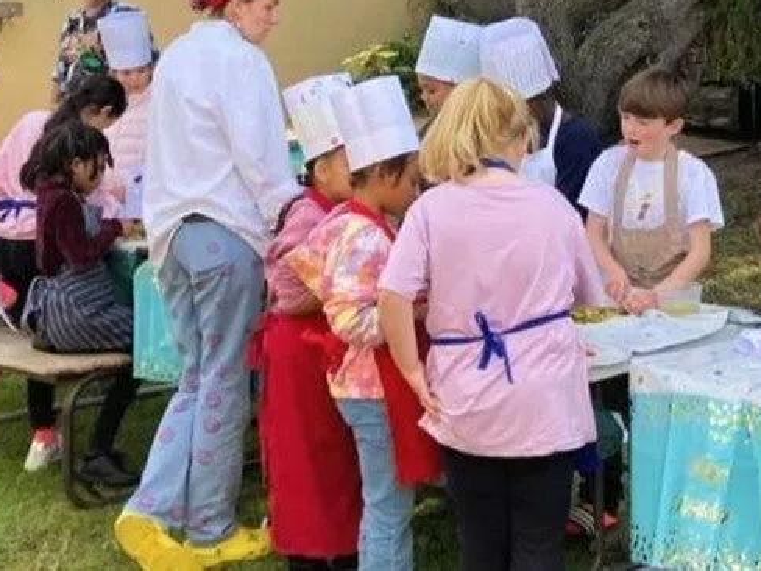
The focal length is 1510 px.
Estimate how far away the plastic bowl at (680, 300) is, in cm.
409.4
